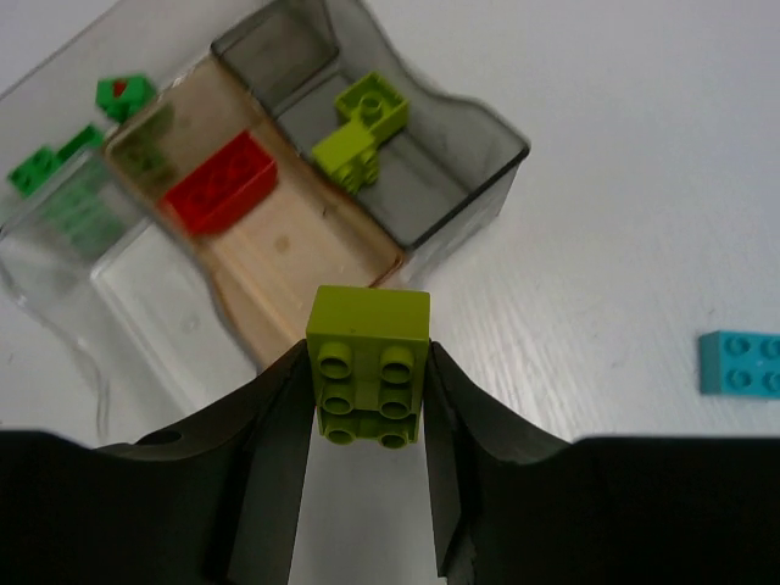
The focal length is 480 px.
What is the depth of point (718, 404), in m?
0.24
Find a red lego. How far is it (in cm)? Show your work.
Pixel: (221, 191)
Endpoints: (203, 164), (243, 215)
Apparent size = sqrt((243 - 203)^2 + (215 - 164)^2) = 65 px
Actual size: about 3.7 cm
Depth = focal length * actual size / apparent size = 480 * 3.7 / 65 = 27.3 cm
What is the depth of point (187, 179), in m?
0.28
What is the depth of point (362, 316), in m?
0.12
